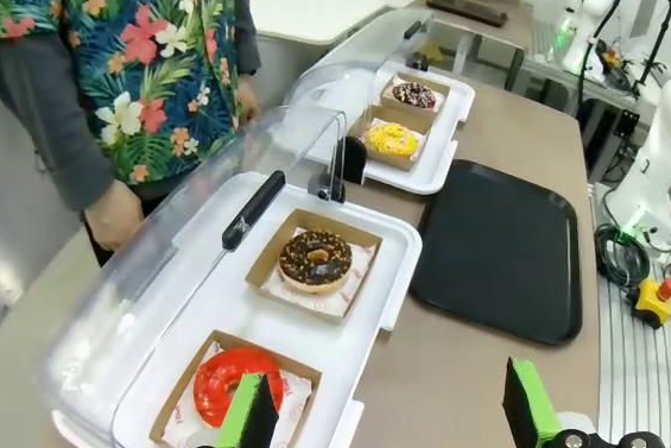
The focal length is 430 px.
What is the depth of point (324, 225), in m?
0.59
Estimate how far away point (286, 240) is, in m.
0.57
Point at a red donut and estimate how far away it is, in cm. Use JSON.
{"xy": [217, 377], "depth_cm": 40.3}
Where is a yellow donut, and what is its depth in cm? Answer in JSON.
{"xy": [394, 139], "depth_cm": 74.1}
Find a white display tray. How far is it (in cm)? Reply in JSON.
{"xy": [223, 303], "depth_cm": 50.4}
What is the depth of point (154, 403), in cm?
40.2
